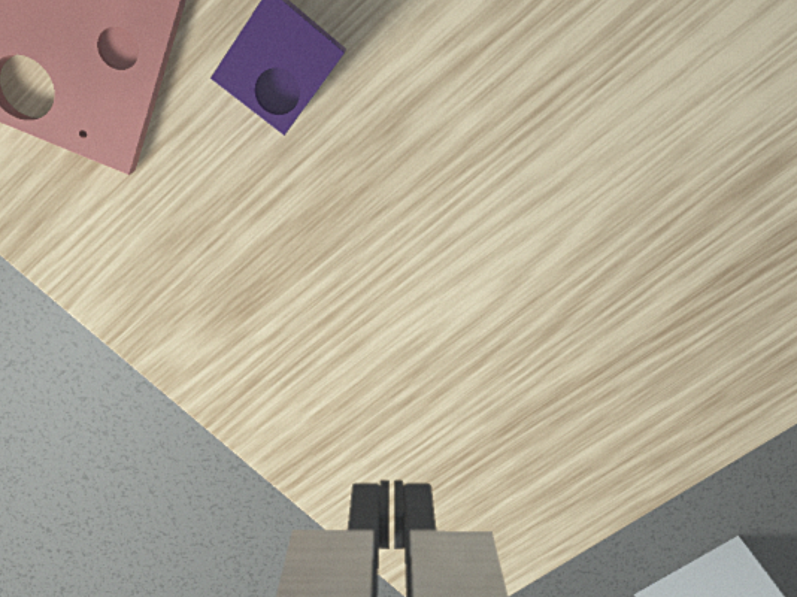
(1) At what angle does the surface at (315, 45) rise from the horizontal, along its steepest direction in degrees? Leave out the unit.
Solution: 0
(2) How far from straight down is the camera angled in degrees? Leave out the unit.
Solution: 24
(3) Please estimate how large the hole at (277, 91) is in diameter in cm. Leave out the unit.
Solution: 3.0
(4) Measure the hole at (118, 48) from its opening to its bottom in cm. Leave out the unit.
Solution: 0.7
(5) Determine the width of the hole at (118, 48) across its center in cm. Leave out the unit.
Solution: 2.9
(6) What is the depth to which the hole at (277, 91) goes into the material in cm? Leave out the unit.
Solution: 0.9
